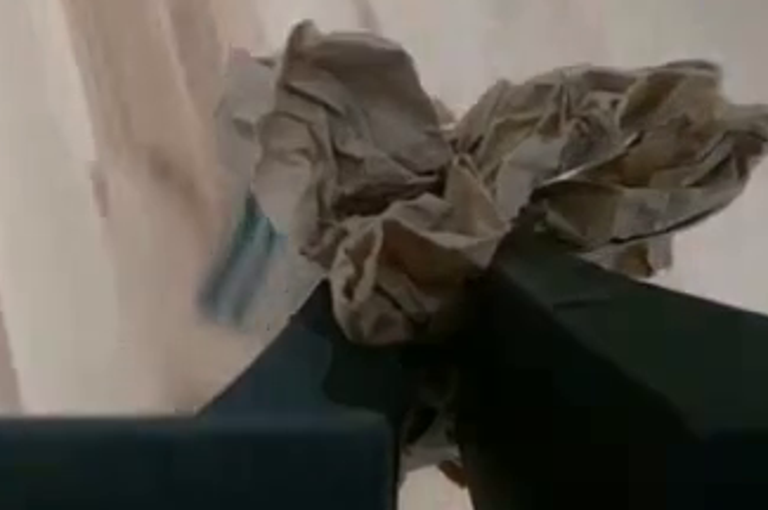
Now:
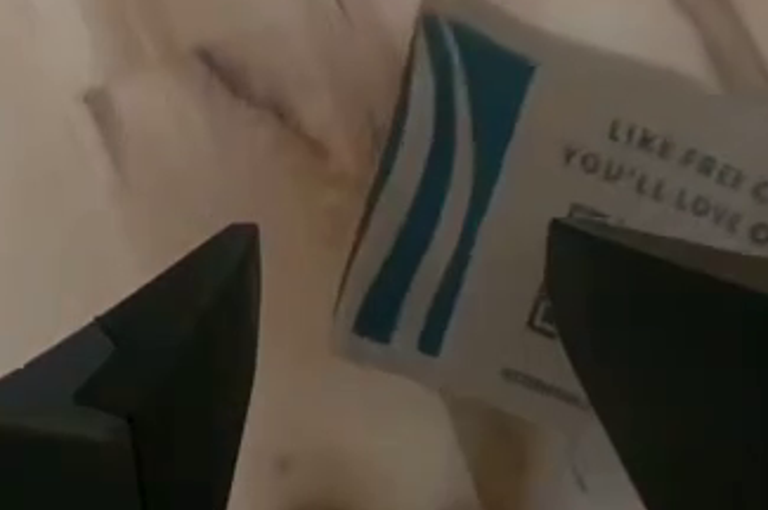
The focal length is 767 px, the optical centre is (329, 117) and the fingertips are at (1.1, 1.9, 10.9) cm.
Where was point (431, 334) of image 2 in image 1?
[238, 308]
